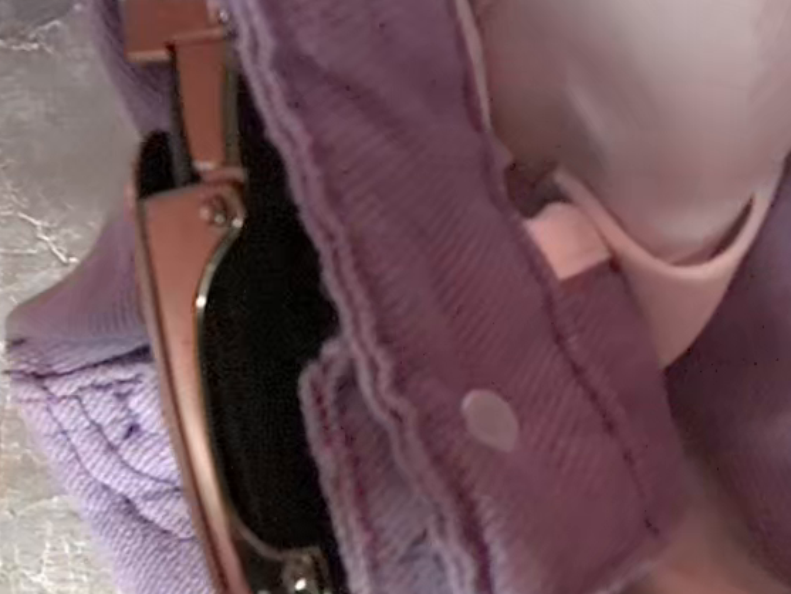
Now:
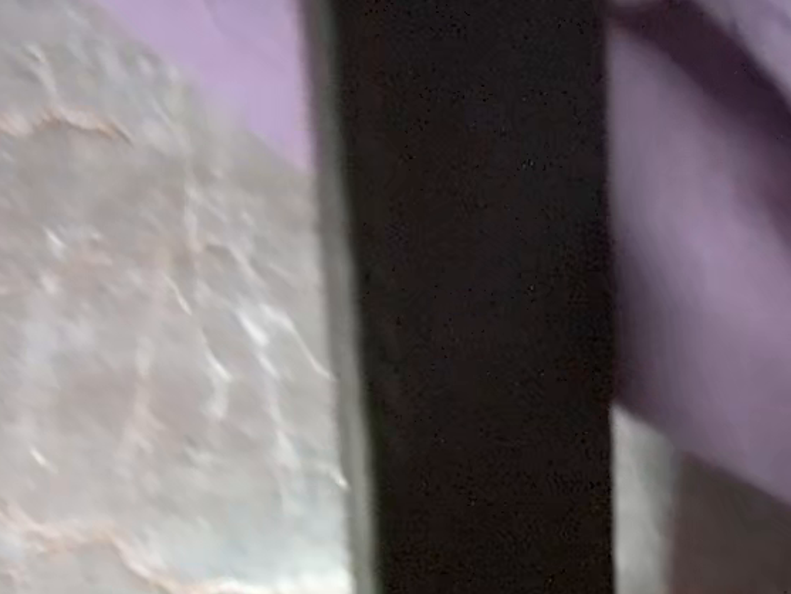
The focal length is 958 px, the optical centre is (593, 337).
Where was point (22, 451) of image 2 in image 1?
out of view
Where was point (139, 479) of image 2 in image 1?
out of view
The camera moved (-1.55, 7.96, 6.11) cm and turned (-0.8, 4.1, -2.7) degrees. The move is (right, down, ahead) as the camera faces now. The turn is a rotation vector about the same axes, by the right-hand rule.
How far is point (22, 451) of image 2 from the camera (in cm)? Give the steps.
Match in image 1: out of view, so can't triangulate
Estimated depth ~ 13.4 cm
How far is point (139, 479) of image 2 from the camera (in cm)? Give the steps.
Match in image 1: out of view, so can't triangulate
Estimated depth ~ 12.8 cm
